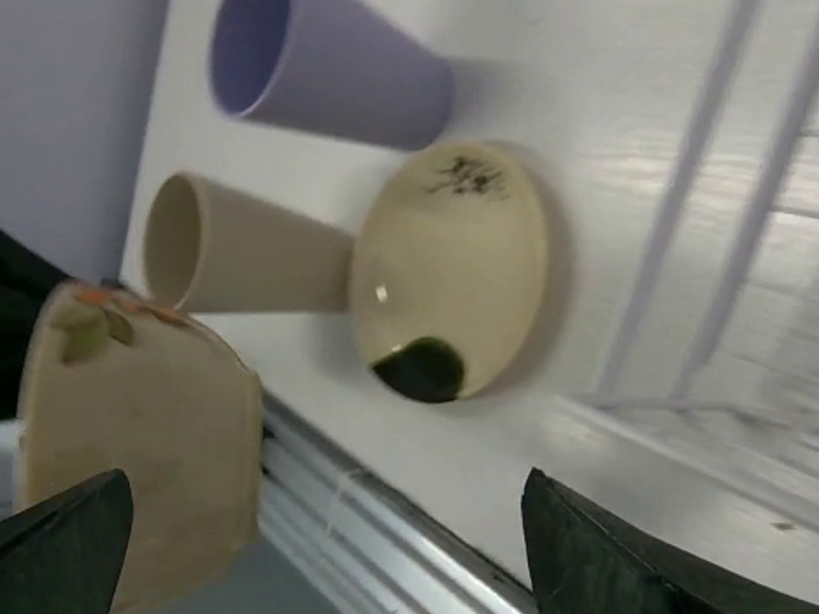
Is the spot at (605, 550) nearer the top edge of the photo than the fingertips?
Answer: no
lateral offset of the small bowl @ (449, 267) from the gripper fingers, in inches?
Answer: right by 2.5
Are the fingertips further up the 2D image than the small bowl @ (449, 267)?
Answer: no
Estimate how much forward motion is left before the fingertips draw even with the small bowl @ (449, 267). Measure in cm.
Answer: 24.5
